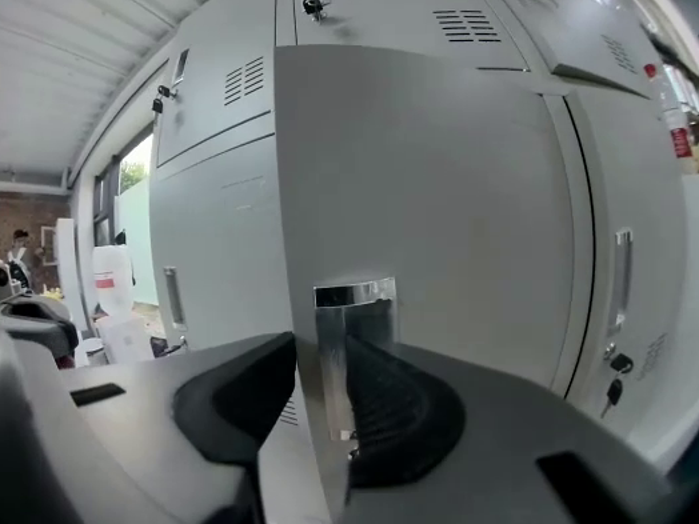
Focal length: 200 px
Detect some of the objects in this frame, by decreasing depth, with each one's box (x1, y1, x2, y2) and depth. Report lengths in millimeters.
grey metal locker: [151, 135, 291, 351], 241 mm
grey metal locker: [275, 45, 592, 387], 153 mm

